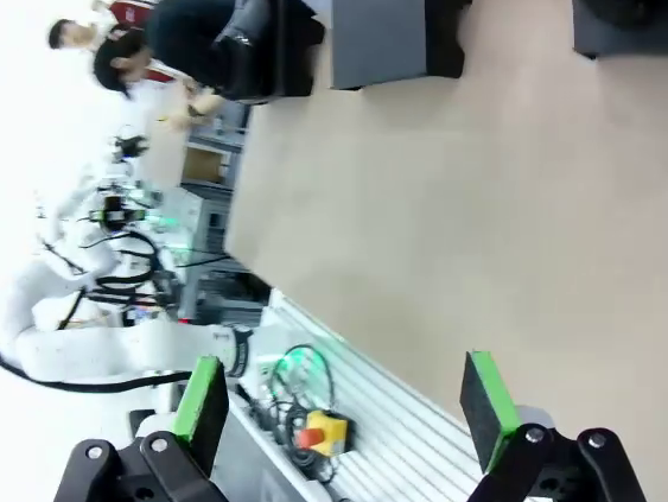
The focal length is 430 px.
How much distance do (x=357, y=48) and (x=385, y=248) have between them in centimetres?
29.2

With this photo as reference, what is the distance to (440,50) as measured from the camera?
47.7 cm

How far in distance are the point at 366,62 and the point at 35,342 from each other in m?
0.819

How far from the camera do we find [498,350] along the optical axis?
421 mm

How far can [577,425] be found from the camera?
0.331 meters

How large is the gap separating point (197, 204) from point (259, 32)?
4.264 ft

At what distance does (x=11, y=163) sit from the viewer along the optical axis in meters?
3.439

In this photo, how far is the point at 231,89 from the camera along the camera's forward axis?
837 mm

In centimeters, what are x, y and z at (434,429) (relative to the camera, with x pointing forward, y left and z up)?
(64.4, -16.3, -28.8)

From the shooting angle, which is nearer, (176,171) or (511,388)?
(511,388)

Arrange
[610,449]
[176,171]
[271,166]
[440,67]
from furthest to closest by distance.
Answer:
[176,171] → [271,166] → [440,67] → [610,449]

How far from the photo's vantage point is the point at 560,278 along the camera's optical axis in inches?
14.67

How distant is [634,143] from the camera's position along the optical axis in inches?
12.35

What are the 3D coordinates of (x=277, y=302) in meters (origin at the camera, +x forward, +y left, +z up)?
(1.138, 0.152, -0.136)

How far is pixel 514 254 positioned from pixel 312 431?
0.554m

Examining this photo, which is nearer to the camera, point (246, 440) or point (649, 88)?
point (649, 88)

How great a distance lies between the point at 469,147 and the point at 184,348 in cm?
71.0

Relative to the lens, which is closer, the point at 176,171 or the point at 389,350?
the point at 389,350

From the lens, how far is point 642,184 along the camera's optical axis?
1.004ft

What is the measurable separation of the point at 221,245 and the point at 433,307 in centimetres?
172.6

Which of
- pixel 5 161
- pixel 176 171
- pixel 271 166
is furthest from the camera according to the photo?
pixel 5 161

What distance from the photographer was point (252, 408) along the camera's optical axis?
1162 millimetres

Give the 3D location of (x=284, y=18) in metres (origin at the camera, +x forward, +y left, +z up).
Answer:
(0.764, 0.098, 0.460)
